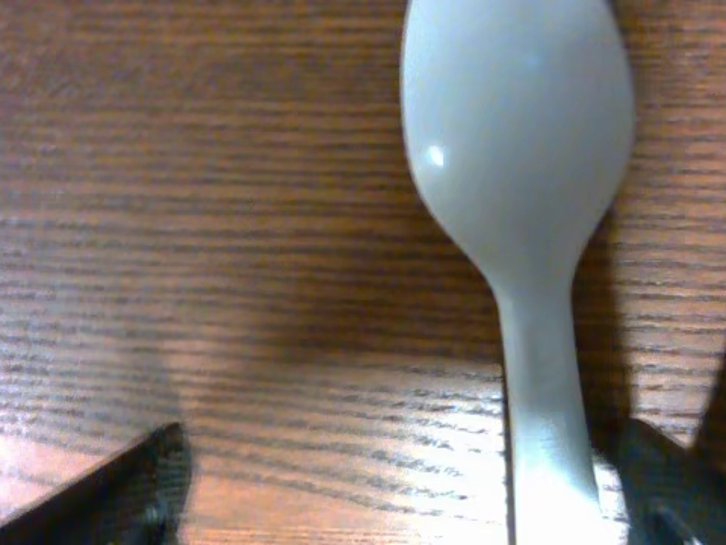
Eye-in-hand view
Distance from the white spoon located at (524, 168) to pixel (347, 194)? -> Straight line: 3.0 centimetres.
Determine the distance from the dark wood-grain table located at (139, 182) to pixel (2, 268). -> Estimated: 3.2 centimetres.
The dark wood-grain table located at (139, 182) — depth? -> That's 8.6 centimetres.
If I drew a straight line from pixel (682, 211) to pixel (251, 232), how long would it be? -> I'd say 7.5 centimetres.
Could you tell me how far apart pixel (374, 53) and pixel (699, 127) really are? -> 5.4 centimetres or so.
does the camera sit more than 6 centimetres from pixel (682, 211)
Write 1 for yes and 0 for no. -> 1
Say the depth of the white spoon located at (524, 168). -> Around 6.9 centimetres.
